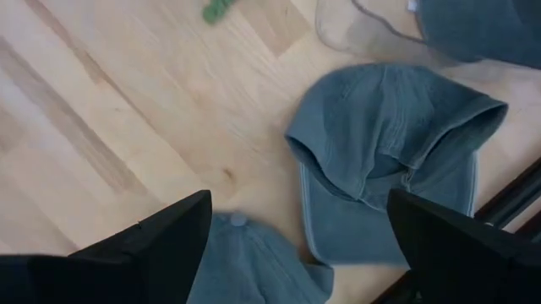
Compared with the gripper, is the top button farther left?
Yes.

Please state whether the hat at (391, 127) is down or up from the top button in the image frame.
up

If the goal is to move the gripper away from the hat, is the correct sideways direction left or right?
left

